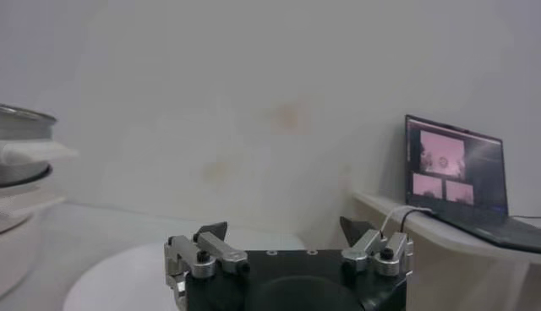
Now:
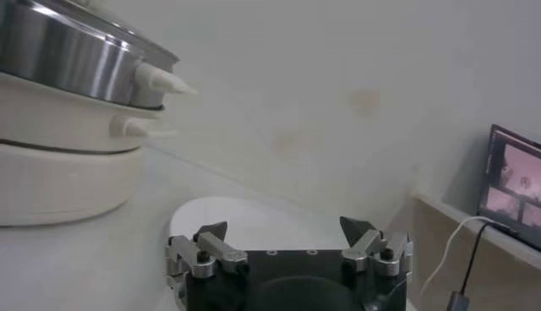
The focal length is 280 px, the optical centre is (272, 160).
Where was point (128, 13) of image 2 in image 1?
[18, 69]
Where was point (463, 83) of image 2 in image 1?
[371, 82]
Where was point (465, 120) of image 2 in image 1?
[381, 115]
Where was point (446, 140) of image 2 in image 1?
[369, 137]
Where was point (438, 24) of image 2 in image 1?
[336, 33]
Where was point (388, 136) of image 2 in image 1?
[314, 144]
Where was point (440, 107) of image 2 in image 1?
[356, 108]
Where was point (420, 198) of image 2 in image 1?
[356, 196]
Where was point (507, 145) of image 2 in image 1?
[422, 132]
